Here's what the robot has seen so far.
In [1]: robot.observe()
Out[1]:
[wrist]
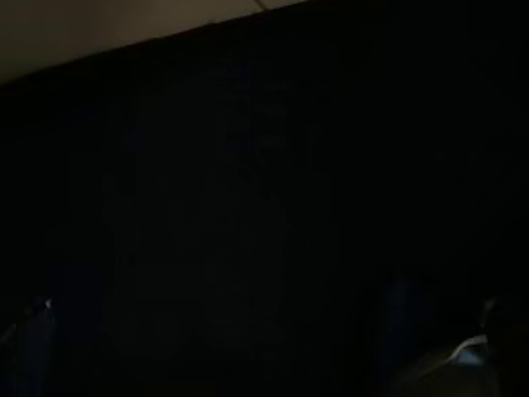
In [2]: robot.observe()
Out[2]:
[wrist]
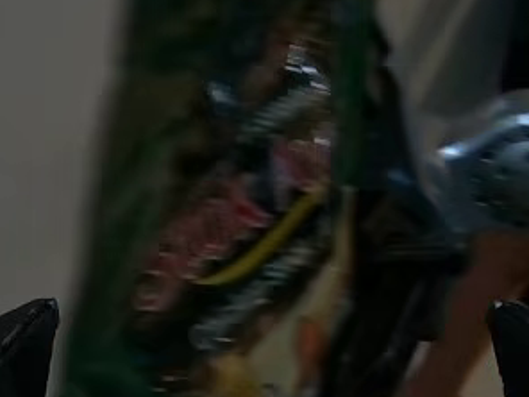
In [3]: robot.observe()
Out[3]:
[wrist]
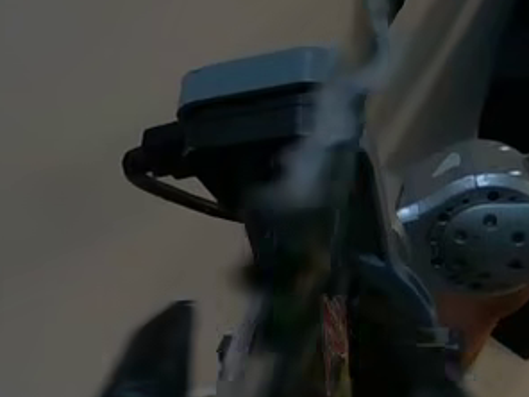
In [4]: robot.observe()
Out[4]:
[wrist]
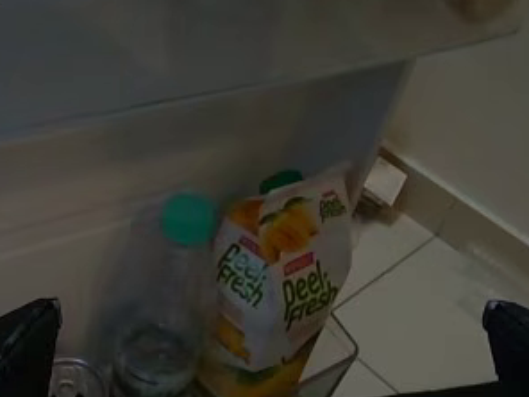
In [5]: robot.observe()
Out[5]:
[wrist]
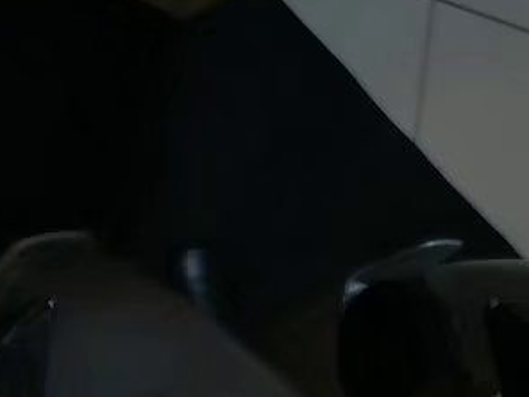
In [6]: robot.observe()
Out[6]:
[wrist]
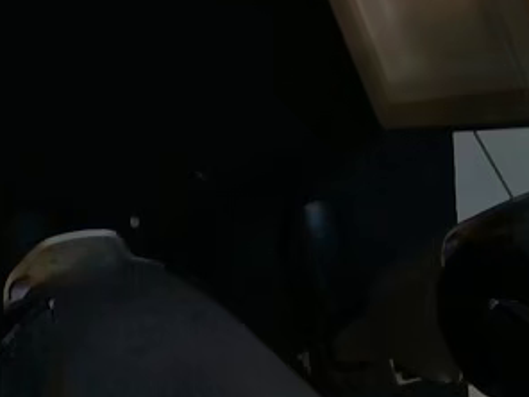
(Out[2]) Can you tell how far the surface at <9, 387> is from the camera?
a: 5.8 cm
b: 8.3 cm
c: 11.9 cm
b
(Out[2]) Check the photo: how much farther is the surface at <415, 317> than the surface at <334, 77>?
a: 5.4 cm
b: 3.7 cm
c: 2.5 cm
b
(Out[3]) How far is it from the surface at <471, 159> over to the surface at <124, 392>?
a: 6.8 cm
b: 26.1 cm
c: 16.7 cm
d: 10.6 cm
b
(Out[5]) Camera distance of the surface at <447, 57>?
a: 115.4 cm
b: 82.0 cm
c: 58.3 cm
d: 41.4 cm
b
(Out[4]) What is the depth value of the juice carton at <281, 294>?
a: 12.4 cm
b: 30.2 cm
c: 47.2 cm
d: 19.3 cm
c
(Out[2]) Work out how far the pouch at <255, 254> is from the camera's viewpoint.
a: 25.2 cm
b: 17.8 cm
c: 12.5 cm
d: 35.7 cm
b
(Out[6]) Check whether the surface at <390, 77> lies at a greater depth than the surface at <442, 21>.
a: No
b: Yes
b
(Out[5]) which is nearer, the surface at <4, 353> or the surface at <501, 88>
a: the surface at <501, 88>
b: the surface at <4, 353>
b
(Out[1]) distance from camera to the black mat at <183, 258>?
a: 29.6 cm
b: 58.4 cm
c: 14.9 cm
b
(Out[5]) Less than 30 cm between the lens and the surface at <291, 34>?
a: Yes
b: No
b
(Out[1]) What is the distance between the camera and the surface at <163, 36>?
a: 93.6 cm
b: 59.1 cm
b
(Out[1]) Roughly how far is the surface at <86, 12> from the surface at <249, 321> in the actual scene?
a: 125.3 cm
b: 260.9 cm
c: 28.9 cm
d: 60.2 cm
c
